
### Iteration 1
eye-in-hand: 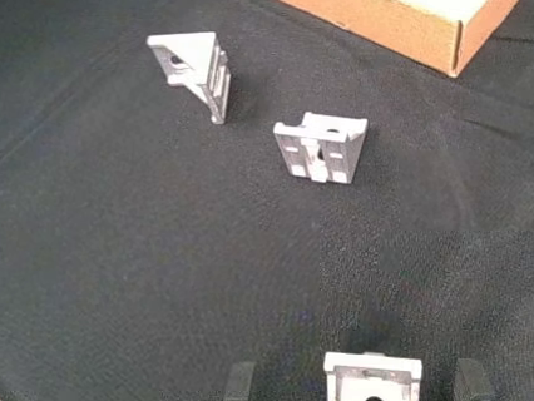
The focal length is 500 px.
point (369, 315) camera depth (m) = 0.224
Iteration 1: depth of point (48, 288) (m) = 0.270

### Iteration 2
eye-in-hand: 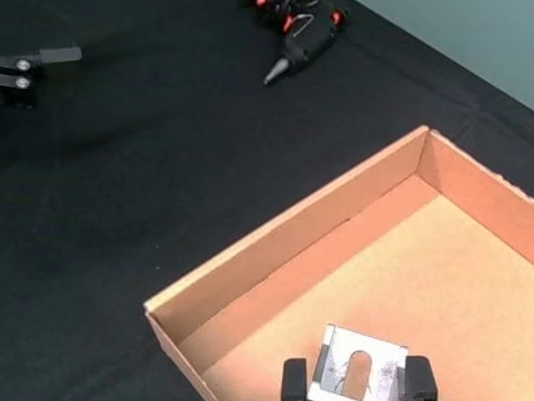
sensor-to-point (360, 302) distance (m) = 0.270
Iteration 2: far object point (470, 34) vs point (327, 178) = point (470, 34)
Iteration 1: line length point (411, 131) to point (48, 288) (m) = 0.212
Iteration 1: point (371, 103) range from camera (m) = 0.281
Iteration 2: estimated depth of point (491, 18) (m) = 0.669
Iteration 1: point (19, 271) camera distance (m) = 0.279
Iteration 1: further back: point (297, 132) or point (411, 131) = point (411, 131)
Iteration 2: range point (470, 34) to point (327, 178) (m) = 0.513
